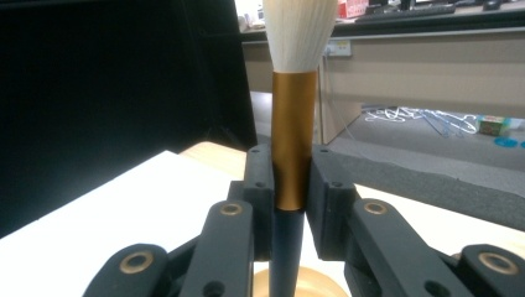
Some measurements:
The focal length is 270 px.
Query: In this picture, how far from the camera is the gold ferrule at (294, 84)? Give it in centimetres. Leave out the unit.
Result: 8.5
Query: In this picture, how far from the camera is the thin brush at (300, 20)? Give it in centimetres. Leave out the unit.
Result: 7.6
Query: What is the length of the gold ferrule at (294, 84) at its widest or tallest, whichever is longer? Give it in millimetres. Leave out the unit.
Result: 48
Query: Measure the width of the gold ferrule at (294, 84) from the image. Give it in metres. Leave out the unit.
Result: 0.014
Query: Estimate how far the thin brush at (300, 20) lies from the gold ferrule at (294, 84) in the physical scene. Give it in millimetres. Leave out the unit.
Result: 19
